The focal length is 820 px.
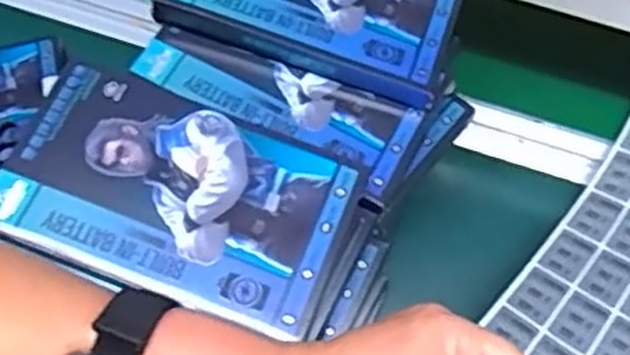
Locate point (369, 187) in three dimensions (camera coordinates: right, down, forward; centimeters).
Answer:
(3.0, 0.5, 44.5)

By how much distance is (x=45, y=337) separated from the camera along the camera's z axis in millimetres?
347

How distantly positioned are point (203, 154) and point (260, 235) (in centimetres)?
5.0

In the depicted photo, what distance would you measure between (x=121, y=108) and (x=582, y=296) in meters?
0.318

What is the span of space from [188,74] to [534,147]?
308mm

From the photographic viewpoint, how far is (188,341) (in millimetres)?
352

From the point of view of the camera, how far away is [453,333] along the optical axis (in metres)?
0.358

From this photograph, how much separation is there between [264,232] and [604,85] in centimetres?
37.8

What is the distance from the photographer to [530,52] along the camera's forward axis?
658mm

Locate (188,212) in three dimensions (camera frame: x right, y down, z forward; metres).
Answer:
(-0.059, 0.016, 0.397)

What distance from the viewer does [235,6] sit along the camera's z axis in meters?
0.455

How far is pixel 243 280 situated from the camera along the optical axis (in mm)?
386

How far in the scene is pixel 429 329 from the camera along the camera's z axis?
1.157 ft

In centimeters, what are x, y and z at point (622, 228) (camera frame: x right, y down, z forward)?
(22.0, 3.6, 57.6)

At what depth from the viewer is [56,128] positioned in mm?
413

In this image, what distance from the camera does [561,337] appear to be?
0.508 m

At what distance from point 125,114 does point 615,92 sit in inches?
16.23

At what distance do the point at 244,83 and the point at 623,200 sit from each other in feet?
0.999
